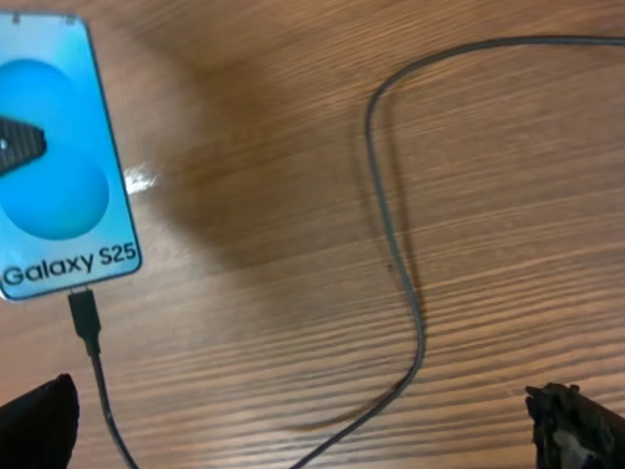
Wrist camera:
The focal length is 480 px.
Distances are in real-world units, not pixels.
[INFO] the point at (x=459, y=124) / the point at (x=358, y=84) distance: 6.7 centimeters
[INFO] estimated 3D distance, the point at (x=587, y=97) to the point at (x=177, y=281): 28.4 centimeters
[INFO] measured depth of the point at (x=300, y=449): 32.3 centimeters
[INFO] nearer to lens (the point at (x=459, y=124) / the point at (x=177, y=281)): the point at (x=459, y=124)
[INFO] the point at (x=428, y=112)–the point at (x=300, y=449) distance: 23.5 centimeters
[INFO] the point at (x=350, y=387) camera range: 31.1 centimeters
